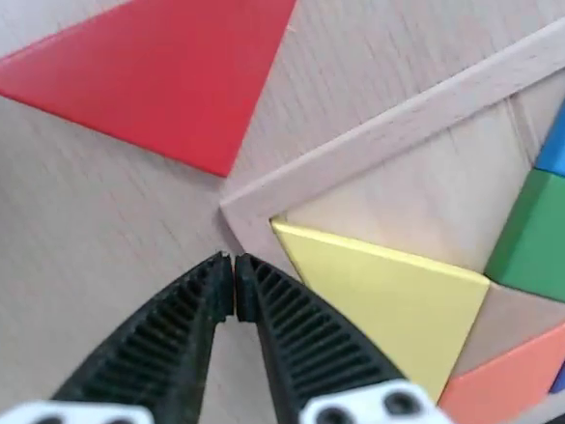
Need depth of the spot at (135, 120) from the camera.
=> It's roughly 11.3 centimeters from the lens.
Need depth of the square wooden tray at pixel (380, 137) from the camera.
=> It's roughly 12.3 centimeters from the lens.
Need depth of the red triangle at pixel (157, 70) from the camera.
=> It's roughly 11.1 centimeters from the lens.
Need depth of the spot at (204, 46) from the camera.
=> It's roughly 11.2 centimeters from the lens.
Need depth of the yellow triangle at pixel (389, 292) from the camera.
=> It's roughly 13.3 centimeters from the lens.
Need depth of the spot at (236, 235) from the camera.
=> It's roughly 12.5 centimeters from the lens.
